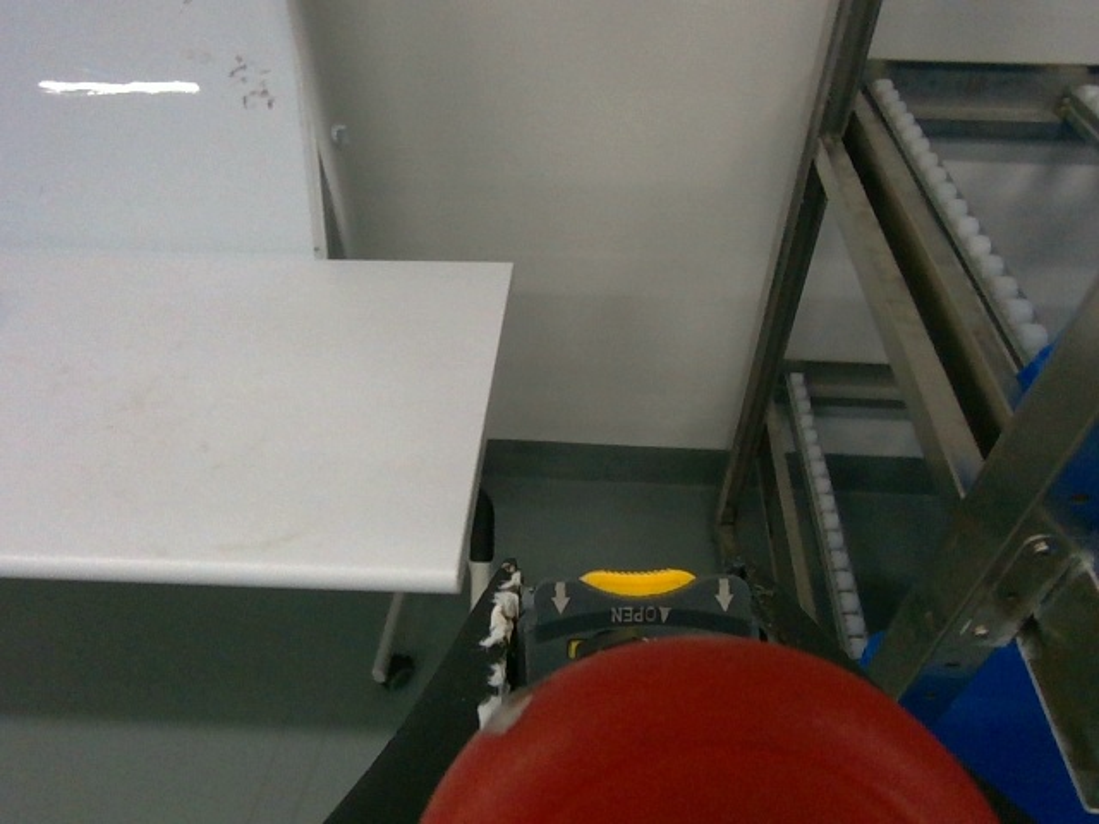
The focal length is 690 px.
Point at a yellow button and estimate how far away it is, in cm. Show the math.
Location: (658, 582)
Opposite edges: (589, 584), (692, 581)
Size in pixels = sqrt((692 - 589)^2 + (584 - 581)^2) = 103 px
Actual size ≈ 1.4 cm
Distance from the camera = focal length * actual size / size in pixels = 690 * 1.4 / 103 = 9.4 cm
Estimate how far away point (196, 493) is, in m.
0.58
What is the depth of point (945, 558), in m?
0.53
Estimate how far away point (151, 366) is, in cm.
71.5
